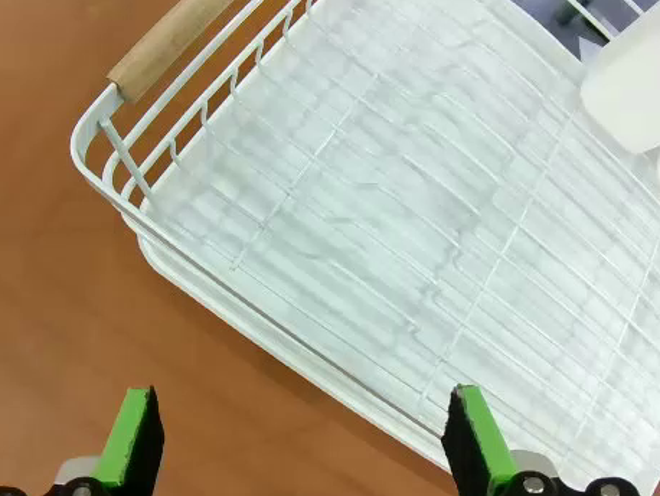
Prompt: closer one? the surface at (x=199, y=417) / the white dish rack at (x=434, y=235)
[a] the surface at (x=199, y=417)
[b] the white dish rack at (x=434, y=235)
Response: [a] the surface at (x=199, y=417)

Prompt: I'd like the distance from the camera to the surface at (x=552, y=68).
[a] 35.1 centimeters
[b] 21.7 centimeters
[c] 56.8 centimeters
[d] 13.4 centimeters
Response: [a] 35.1 centimeters

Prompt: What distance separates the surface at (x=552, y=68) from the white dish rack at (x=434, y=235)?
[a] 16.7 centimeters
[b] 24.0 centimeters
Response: [a] 16.7 centimeters

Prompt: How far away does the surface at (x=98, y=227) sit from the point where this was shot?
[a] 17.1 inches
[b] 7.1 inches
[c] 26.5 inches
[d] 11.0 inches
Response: [d] 11.0 inches

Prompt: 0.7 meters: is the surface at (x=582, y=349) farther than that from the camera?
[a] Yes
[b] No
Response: [b] No

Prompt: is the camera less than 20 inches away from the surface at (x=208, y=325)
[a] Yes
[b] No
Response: [a] Yes

